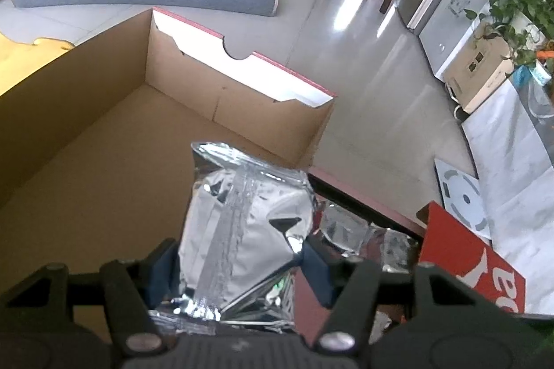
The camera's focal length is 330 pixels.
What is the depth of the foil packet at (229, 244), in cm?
14.2
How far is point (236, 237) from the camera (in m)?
0.138
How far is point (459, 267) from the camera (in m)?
0.325
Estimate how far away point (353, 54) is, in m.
1.252
